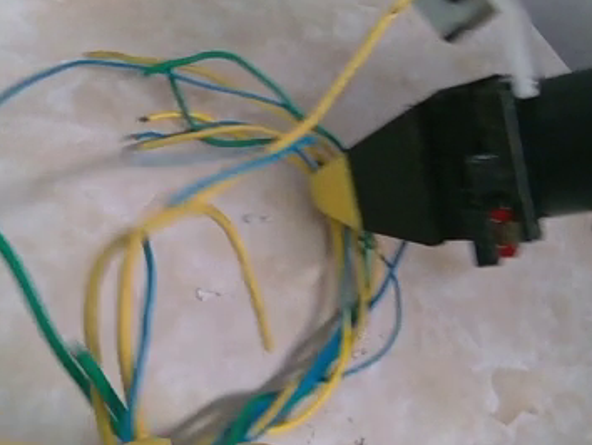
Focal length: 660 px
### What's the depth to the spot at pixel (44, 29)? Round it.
29 centimetres

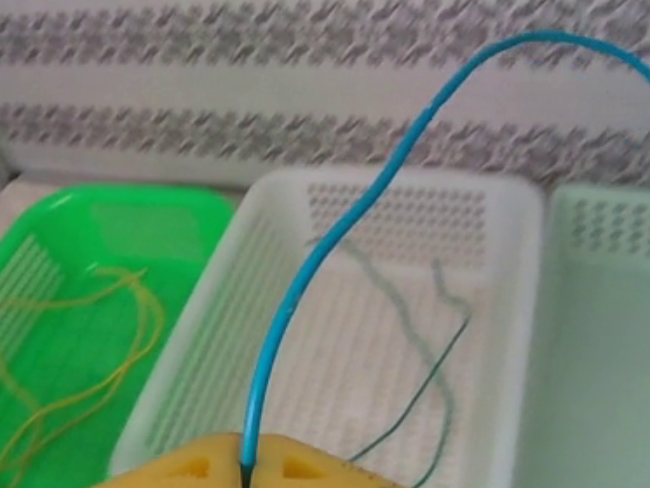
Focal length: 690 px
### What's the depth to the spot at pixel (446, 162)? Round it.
71 centimetres

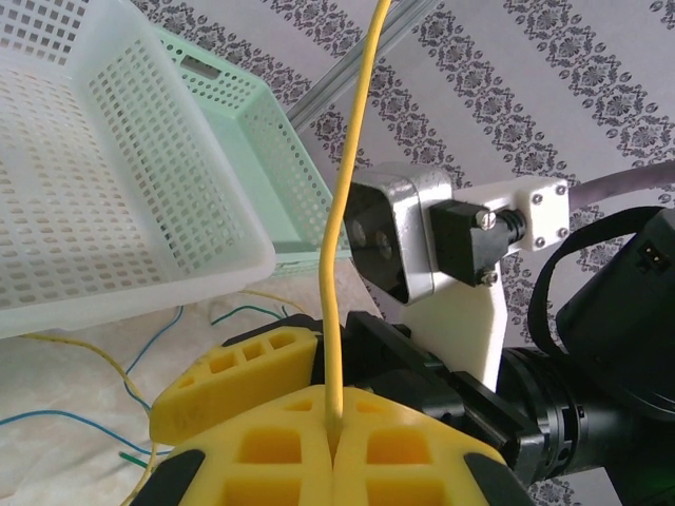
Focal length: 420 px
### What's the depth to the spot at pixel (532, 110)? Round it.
67 centimetres

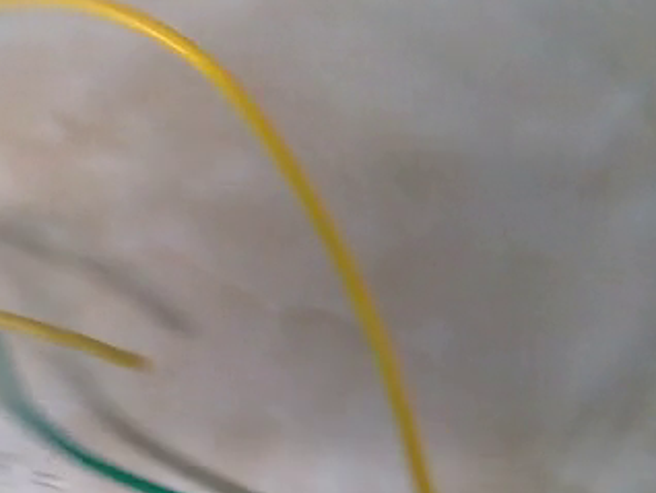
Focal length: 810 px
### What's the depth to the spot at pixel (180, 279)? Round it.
16 centimetres

